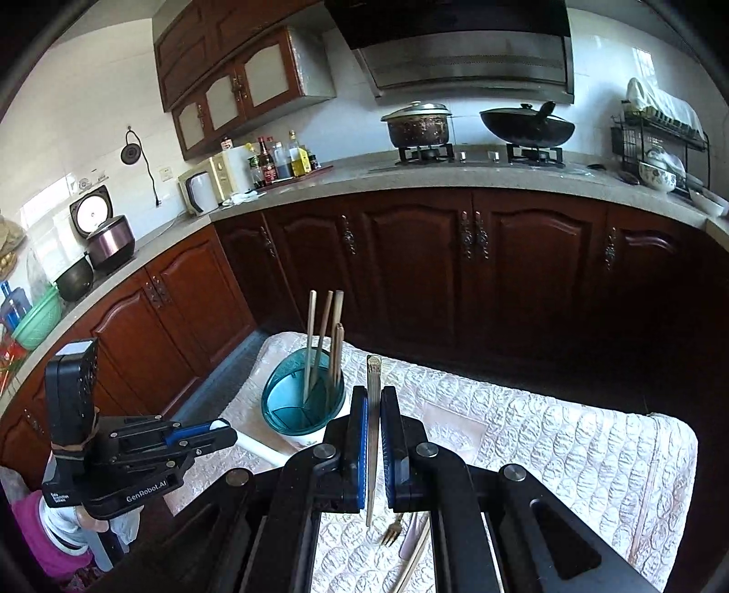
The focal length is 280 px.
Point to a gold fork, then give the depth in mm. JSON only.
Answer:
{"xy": [391, 531], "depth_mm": 289}

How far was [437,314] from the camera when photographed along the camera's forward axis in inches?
38.98

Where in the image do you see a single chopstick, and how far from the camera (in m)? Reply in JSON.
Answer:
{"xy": [374, 424], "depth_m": 0.115}

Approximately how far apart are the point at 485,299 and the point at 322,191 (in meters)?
0.64

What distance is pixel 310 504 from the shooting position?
2.37 inches

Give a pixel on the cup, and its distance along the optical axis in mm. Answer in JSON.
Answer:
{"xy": [302, 405], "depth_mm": 397}

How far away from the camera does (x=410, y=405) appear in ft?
1.37

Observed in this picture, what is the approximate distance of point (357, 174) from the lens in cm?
84.6

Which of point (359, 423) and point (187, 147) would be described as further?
point (187, 147)

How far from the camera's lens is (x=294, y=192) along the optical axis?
0.89m

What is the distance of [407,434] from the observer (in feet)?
0.30

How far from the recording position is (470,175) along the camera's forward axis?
2.052 ft

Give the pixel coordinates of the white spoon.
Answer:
[259, 449]

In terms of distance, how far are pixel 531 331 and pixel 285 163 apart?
130.4 centimetres

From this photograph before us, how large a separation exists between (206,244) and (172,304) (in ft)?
1.11

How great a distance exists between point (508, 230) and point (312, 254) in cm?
71.7

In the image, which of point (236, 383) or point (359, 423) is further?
point (236, 383)

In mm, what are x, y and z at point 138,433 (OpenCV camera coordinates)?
(-191, 91, 164)

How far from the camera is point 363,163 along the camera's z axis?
3.639 feet

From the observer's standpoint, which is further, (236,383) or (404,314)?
(236,383)

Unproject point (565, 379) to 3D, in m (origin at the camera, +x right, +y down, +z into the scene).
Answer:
(0.766, 0.212, 0.879)
